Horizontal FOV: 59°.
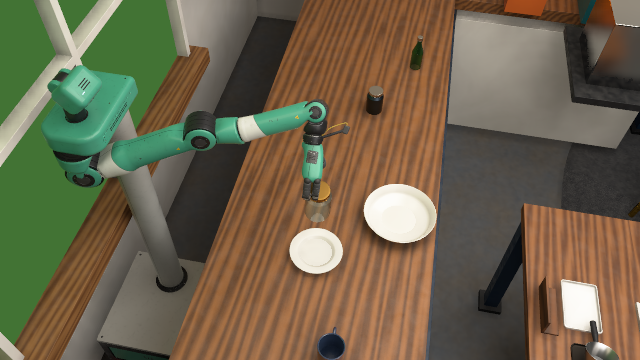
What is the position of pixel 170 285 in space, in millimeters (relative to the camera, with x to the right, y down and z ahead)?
(-738, 521, 2804)

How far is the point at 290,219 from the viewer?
223.4 centimetres

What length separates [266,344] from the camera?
6.259 ft

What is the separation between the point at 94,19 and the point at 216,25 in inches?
68.78

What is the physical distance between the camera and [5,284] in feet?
6.311

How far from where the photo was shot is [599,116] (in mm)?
3653

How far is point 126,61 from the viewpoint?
8.230 ft

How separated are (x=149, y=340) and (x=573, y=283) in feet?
6.186

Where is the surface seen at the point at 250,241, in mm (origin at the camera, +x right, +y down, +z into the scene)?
(-265, 234, 2166)

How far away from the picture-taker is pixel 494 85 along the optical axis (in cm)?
362.9

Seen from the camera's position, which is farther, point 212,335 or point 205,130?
point 212,335

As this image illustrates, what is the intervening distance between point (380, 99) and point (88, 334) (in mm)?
1775

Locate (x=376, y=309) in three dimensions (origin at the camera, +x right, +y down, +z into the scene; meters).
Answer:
(0.198, 0.455, 1.996)

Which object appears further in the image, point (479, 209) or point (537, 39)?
point (479, 209)

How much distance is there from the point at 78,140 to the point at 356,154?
1.158 metres

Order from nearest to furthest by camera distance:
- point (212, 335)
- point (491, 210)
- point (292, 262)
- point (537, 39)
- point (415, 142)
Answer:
point (212, 335)
point (292, 262)
point (415, 142)
point (537, 39)
point (491, 210)

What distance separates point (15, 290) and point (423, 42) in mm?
2176

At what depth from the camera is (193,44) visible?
345.6cm

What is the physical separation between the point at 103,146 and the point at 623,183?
326.7 cm

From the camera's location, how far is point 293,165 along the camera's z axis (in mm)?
2411

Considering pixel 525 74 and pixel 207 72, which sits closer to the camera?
pixel 525 74

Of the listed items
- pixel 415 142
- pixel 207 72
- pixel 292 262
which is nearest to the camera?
pixel 292 262

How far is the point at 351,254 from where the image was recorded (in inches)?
84.12
